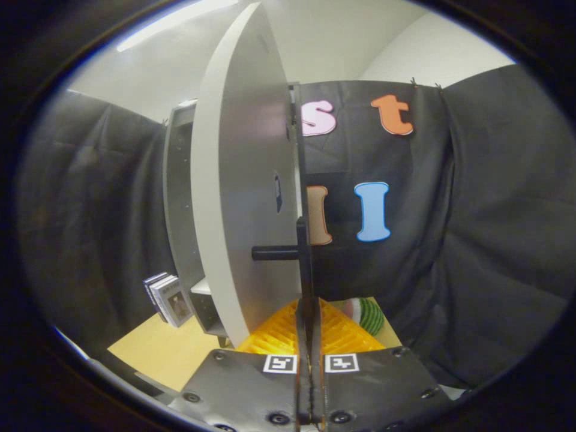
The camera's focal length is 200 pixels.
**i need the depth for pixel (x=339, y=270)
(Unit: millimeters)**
Approx. 1010 millimeters

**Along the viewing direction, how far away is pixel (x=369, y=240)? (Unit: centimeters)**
Approx. 92.8 centimeters

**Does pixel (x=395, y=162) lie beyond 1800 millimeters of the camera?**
No

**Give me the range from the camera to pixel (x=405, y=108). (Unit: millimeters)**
Approx. 739 millimeters

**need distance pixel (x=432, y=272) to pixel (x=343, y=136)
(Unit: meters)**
Approx. 0.986 meters

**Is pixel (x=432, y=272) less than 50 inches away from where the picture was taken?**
Yes

